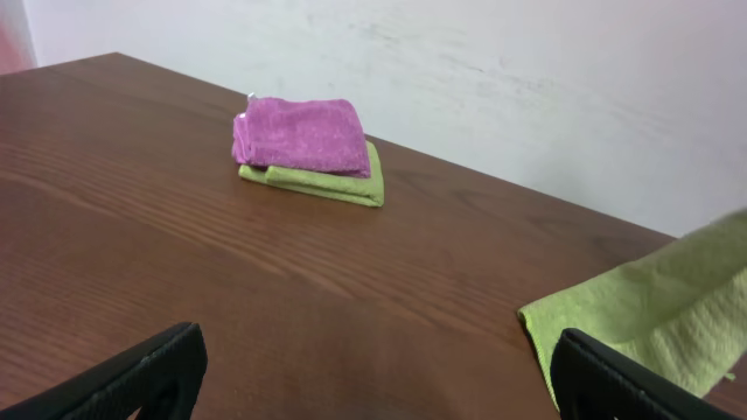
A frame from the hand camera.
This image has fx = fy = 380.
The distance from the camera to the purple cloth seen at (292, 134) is 17.3 inches.
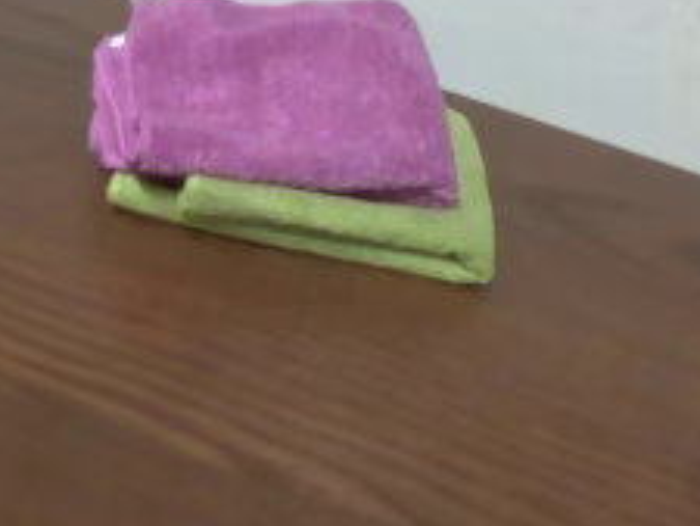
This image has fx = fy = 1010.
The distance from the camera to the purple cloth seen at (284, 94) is 17.5 inches.
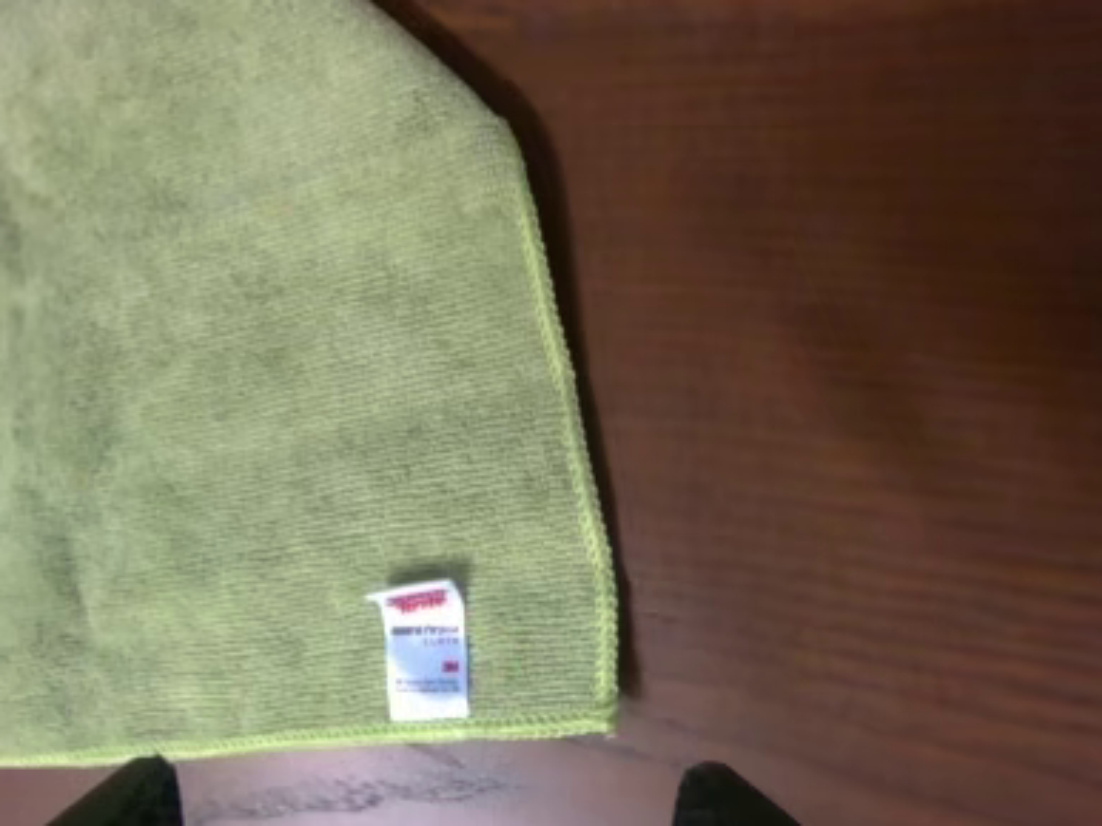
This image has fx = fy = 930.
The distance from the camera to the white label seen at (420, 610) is 9.1 inches.
